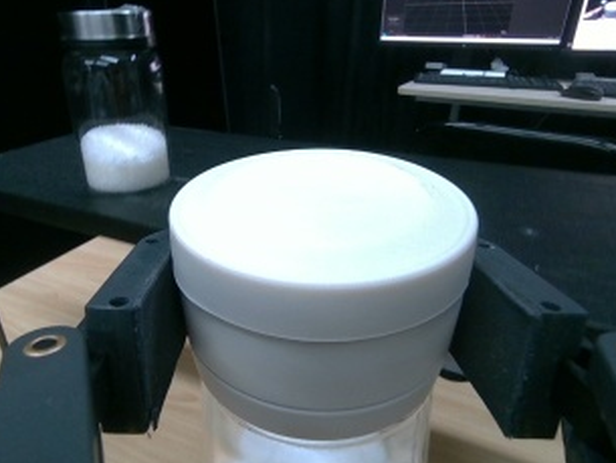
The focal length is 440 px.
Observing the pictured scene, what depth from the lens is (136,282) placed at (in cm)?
7.5

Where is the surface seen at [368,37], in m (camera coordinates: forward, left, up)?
(2.163, -0.292, 0.948)

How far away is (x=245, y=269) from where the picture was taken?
0.214ft

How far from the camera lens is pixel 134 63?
9.31 inches

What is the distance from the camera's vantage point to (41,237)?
1.189 metres

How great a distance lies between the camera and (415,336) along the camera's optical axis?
0.235 ft

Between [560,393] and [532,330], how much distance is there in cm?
1.2

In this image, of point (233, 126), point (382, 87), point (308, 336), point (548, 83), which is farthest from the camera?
point (382, 87)

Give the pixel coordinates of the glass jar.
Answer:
(114, 98)

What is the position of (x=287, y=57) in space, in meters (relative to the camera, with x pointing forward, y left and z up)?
(1.893, 0.090, 0.753)

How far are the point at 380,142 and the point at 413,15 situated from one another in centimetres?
65.8

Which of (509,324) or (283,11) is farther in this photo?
(283,11)

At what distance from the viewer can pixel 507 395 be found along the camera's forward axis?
0.252 ft

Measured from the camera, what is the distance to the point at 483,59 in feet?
6.182

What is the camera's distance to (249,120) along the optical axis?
182.7 cm

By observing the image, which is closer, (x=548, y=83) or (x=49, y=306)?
(x=49, y=306)

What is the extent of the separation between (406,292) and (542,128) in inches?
78.14

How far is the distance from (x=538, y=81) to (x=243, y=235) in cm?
181.4
